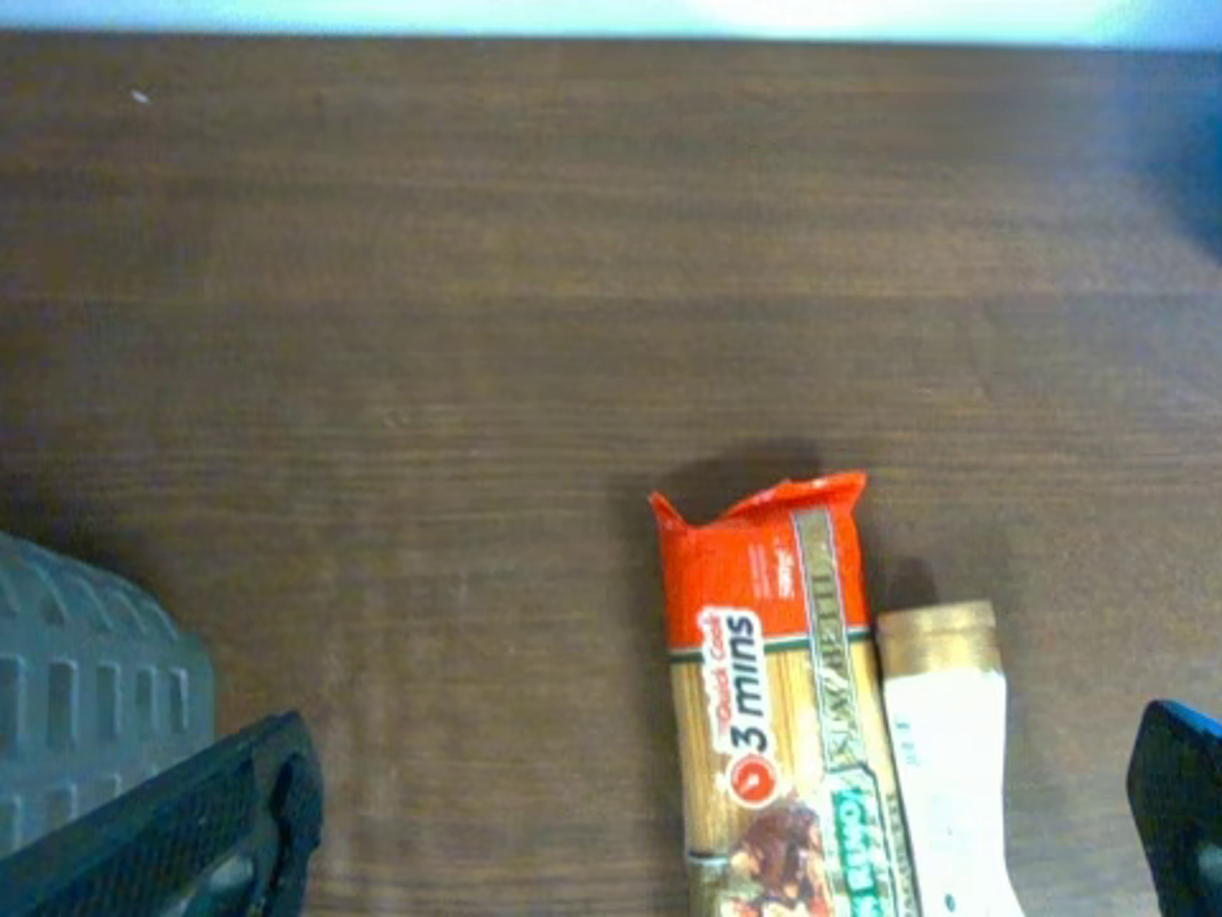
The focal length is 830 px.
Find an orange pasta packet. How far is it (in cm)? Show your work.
Pixel: (793, 816)
Endpoints: (677, 715), (879, 693)
Size in pixels = √((879 − 677)² + (715 − 693)²) = 203 px
True size ≈ 8.1 cm
Depth = focal length × true size / size in pixels = 830 × 8.1 / 203 = 33.1 cm
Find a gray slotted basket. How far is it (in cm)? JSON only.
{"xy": [62, 678], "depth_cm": 23.1}
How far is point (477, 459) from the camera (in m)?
0.374
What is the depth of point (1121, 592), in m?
0.380
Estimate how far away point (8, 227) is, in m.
0.386
